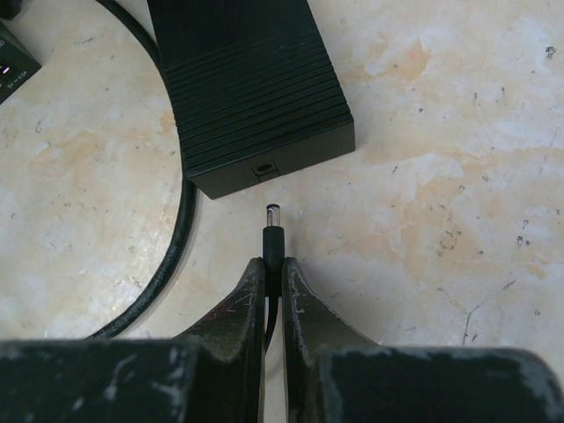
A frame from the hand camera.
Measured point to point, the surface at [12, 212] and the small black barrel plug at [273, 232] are 5.3 inches apart.
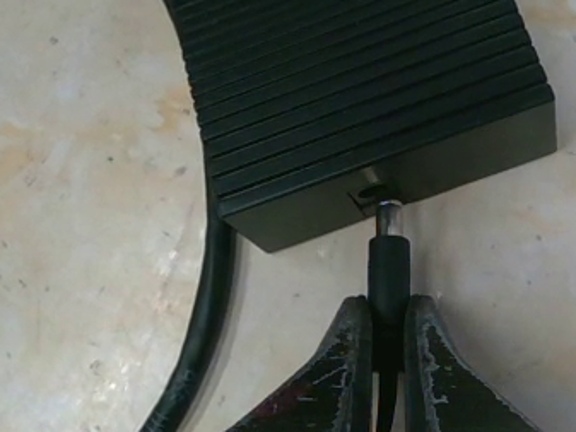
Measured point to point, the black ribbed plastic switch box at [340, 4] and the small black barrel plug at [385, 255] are 2.0 inches apart.
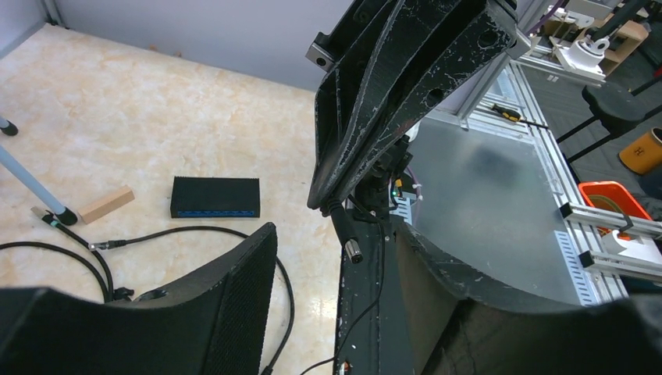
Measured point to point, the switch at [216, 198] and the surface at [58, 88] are 15.9 inches apart.
